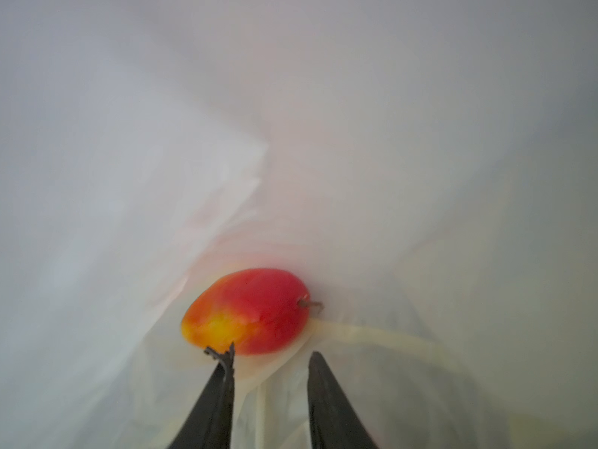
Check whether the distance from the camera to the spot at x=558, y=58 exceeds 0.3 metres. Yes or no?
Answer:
No.
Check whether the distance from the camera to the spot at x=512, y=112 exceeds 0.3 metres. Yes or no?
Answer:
No.
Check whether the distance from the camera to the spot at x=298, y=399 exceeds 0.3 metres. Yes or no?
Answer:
No.
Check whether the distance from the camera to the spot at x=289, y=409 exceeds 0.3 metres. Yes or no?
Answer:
No.
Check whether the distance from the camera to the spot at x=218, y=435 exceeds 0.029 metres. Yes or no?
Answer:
Yes.
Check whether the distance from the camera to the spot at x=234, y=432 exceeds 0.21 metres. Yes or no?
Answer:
No.
